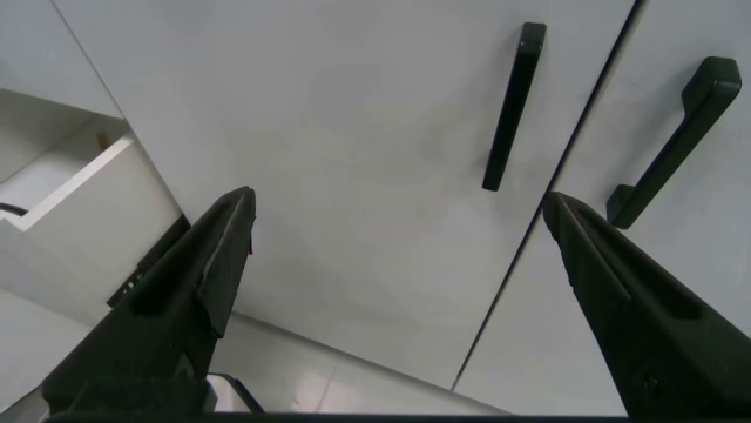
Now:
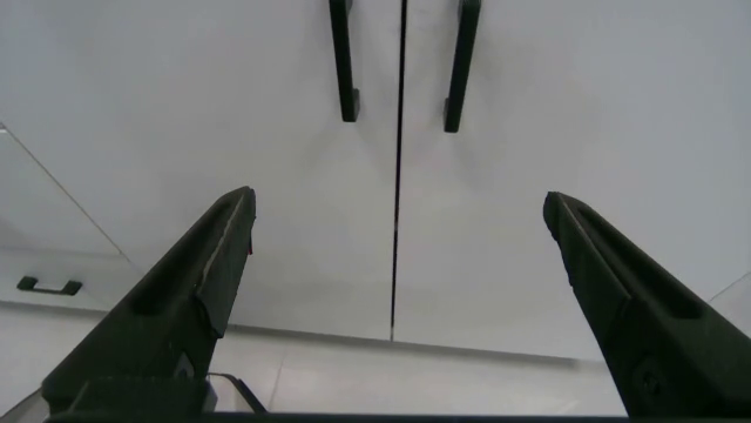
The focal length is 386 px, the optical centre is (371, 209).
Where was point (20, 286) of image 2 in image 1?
hidden
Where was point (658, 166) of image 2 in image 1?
out of view
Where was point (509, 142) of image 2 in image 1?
[679, 242]
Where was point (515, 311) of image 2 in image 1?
[607, 403]
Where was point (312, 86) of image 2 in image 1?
[457, 137]
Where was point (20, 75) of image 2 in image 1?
[160, 75]
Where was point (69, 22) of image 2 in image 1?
[220, 34]
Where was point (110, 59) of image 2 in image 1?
[249, 74]
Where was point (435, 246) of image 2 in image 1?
[539, 320]
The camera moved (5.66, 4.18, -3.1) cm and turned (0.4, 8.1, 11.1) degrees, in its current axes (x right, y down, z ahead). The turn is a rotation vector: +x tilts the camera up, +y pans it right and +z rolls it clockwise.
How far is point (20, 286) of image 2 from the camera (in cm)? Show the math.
In image 1: hidden, so can't triangulate
Depth ≈ 64.0 cm
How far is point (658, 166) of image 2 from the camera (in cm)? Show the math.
In image 1: out of view, so can't triangulate
Depth ≈ 31.0 cm
